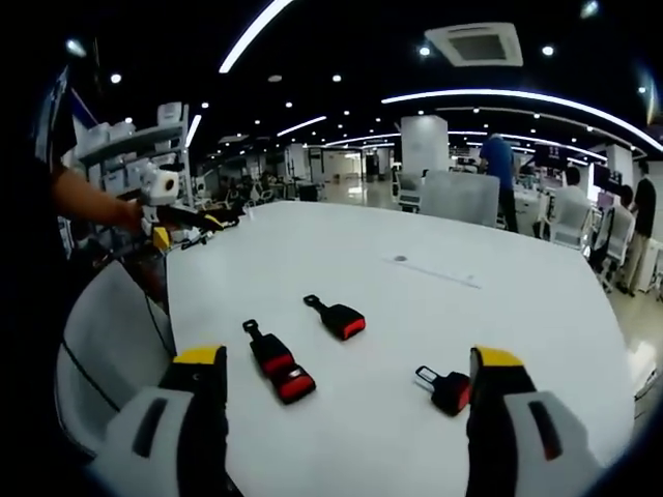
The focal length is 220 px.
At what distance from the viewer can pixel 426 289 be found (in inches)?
18.25

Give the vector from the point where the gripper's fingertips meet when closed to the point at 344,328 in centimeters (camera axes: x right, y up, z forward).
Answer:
(0.3, -5.5, 20.5)

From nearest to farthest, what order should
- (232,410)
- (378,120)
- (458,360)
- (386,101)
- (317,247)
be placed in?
(232,410)
(458,360)
(317,247)
(386,101)
(378,120)

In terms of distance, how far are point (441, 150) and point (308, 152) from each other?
3.719m

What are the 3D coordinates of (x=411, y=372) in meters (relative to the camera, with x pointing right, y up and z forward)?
(0.102, -0.168, 0.267)

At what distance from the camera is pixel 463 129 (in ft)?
15.936

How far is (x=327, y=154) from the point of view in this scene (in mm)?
5811

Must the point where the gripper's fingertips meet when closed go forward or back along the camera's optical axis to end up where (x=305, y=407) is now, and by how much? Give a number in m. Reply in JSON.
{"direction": "forward", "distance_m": 0.099}

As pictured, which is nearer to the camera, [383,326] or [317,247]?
[383,326]

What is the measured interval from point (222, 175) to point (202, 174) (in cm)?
67.5

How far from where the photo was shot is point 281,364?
269 mm

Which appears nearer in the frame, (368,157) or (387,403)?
(387,403)

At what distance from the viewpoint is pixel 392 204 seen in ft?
14.304

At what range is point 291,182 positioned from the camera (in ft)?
19.120

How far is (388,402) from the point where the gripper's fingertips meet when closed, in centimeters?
17.1

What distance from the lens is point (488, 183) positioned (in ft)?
2.966

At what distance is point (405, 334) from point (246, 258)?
0.576 meters

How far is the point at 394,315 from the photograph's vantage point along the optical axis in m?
0.393

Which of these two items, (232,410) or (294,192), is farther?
(294,192)

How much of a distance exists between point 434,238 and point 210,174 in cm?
658.8

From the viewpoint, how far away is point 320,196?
5.660m

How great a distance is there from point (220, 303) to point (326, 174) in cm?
601.2

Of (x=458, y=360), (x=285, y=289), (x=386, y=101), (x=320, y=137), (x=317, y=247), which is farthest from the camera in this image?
(x=320, y=137)

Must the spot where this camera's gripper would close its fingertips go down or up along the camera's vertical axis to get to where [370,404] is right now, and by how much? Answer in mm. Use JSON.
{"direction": "down", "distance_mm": 127}

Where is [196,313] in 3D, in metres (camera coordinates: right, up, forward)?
(-0.329, -0.135, 0.411)

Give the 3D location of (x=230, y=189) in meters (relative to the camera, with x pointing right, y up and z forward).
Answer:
(-2.972, 1.745, 5.250)

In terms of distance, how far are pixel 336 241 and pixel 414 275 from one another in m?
0.354
